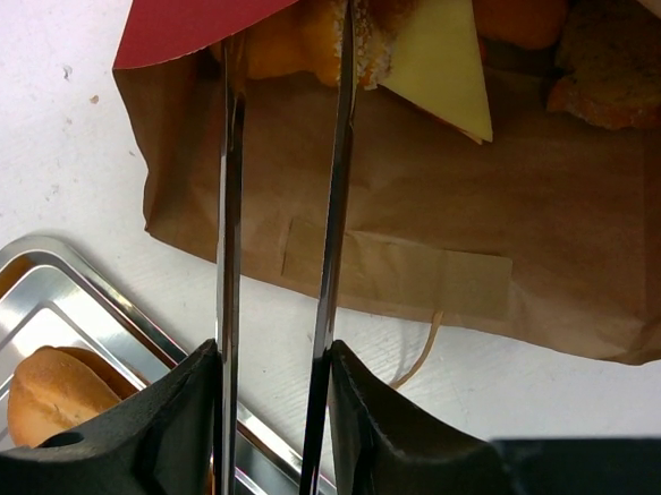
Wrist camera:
If someone blew on the pale yellow wedge seen at (440, 62) from the side facing the middle of the photo, which way would it drift in the image, left or right?
1. right
2. left
1.
Which side of the brown roll seen at (604, 62) is the inner side, facing the pale yellow wedge seen at (440, 62), in the image, left or right?
1. left
2. right
1.
